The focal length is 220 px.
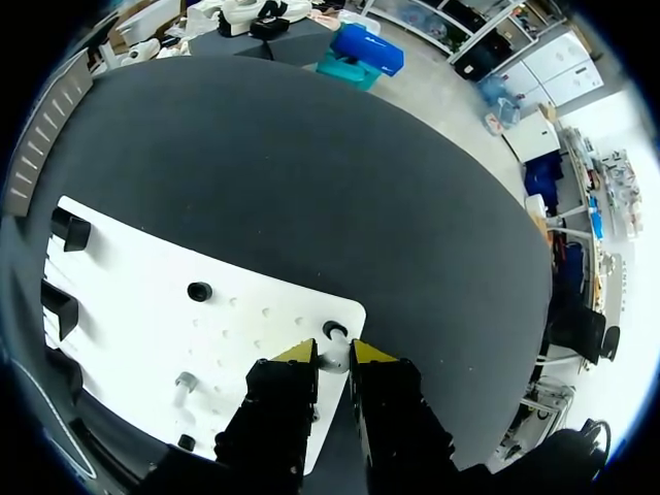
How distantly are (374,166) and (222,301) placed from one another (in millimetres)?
141

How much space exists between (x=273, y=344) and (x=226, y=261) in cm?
5.7

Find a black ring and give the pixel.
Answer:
(332, 330)

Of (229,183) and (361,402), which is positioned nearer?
(361,402)

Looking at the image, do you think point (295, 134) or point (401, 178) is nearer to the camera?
point (295, 134)

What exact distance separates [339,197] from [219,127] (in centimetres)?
10.7

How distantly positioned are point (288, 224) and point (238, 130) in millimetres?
83

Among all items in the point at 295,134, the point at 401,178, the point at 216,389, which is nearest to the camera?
the point at 216,389

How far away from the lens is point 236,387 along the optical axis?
0.107 meters

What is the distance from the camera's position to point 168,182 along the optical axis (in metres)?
0.111

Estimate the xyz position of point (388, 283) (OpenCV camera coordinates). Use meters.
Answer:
(0.038, 0.017, 0.149)

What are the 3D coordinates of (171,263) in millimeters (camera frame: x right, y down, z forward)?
(-96, 3, 103)

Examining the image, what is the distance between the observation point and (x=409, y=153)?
0.543 ft

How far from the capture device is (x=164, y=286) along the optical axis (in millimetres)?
100

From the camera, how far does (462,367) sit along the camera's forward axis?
0.547 ft

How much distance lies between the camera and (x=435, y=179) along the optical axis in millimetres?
171

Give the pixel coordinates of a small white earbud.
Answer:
(330,361)

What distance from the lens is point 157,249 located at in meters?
0.100

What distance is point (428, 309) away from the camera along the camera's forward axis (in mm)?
157
